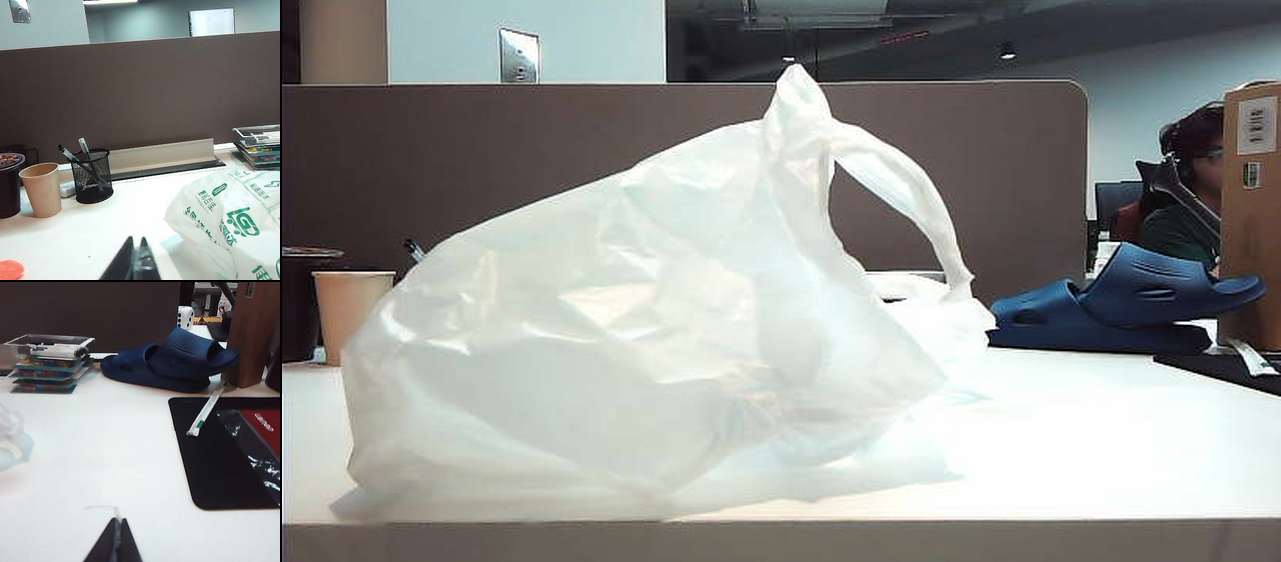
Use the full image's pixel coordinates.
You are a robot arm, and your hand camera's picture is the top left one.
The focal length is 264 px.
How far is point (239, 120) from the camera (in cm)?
81.5
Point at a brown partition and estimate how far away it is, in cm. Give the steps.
Location: (157, 99)
Edge pixels: (150, 40), (157, 144)
Size in the image = √((157 - 150)² + (144 - 40)²) = 104 px
Physical size ≈ 29.1 cm
Depth = focal length · physical size / size in the image = 264 · 29.1 / 104 = 73.9 cm
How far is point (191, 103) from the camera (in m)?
0.776
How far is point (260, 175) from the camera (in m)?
0.290
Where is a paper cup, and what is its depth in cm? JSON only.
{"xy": [41, 189], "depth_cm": 50.4}
